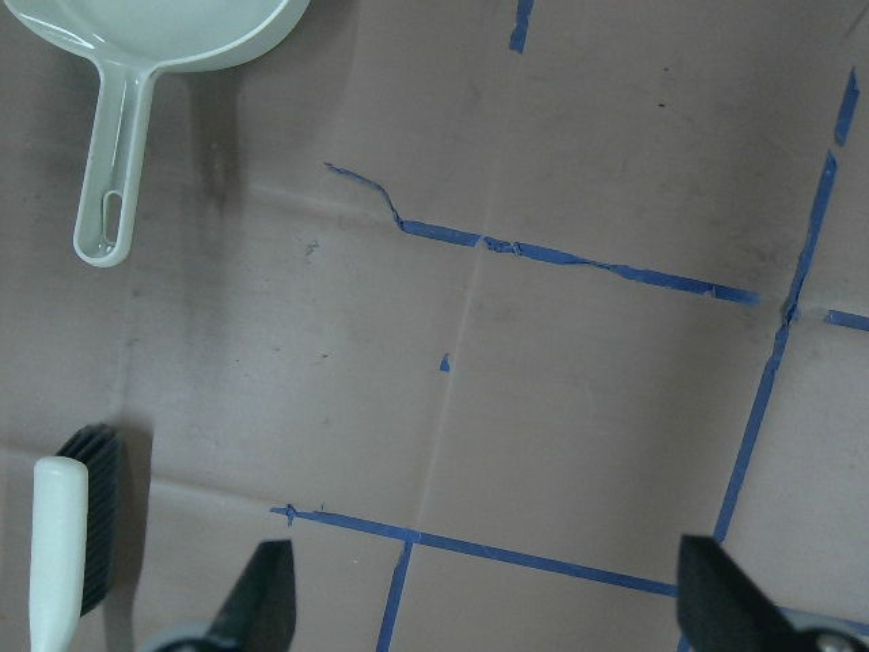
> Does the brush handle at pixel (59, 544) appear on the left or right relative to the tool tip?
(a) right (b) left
(b) left
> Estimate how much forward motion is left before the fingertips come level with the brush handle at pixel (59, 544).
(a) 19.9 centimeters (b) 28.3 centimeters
(b) 28.3 centimeters
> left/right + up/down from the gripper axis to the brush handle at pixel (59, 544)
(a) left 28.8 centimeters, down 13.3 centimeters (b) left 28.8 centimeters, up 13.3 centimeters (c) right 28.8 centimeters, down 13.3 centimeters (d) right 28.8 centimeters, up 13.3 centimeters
(a) left 28.8 centimeters, down 13.3 centimeters
